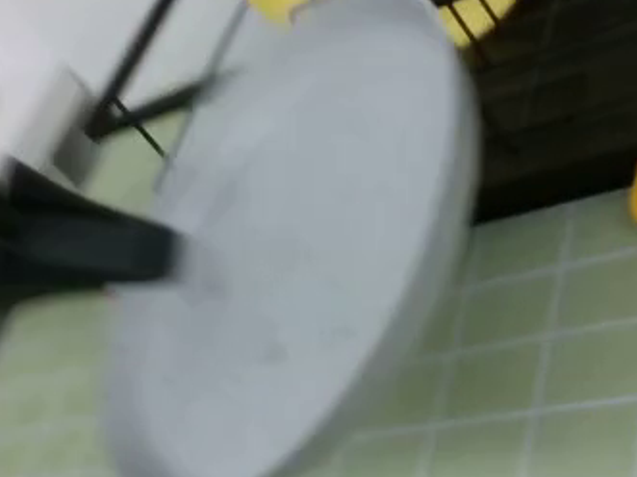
I'd like the distance from the camera to the spot at 566,68. Measure in cm.
I'd estimate 60.8 centimeters.

Find the distance between the spot at 172,285 and the spot at 70,408. Measure in cm.
Somewhere around 24.0 centimeters.

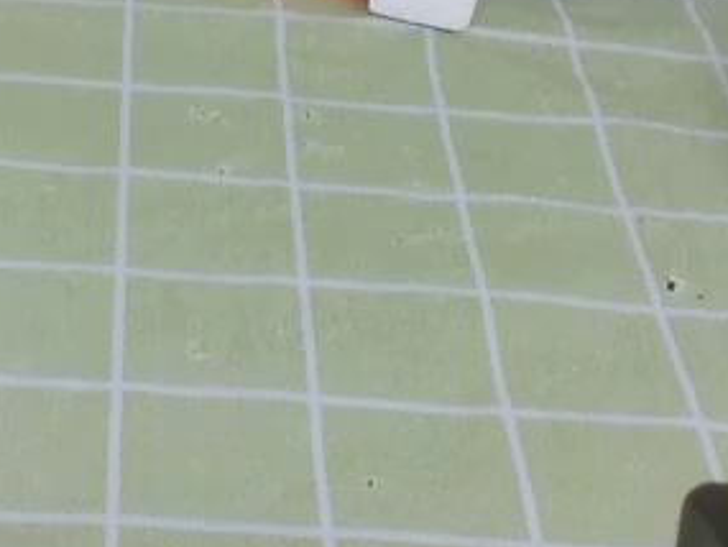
I'd like the distance from the camera to the spot at 172,113. Measure in cm.
I'd estimate 44.6 centimeters.

Find the distance between the spot at 24,494 and the spot at 341,249. Measure in cm.
Somewhere around 11.8 centimeters.

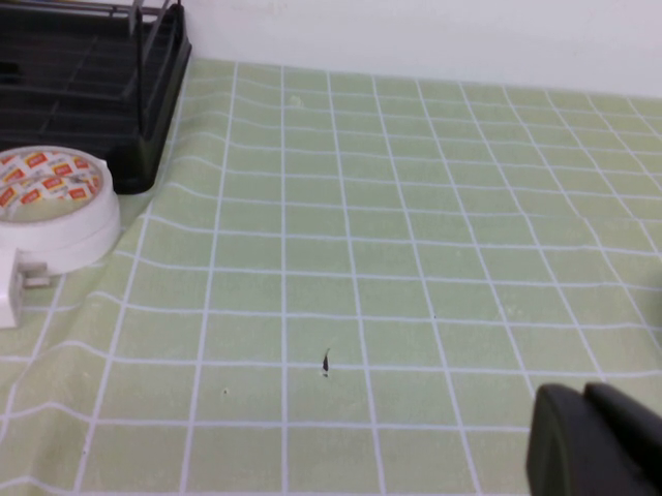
I'd like the distance from the camera to the spot at 399,177. Measure in cm.
I'd estimate 54.4 centimeters.

Find the distance between the spot at 172,68 and the spot at 418,298. Measure in cm.
Somewhere around 33.8 centimeters.

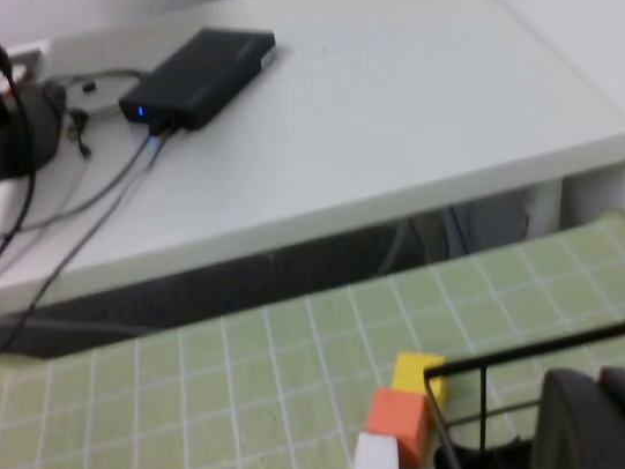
I'd like the distance from the camera to the spot at 396,415. Measure in cm.
I'd estimate 49.0 centimeters.

Find the distance between the spot at 458,155 and the spot at 419,8. Measure in cm.
Somewhere around 35.4 centimeters.

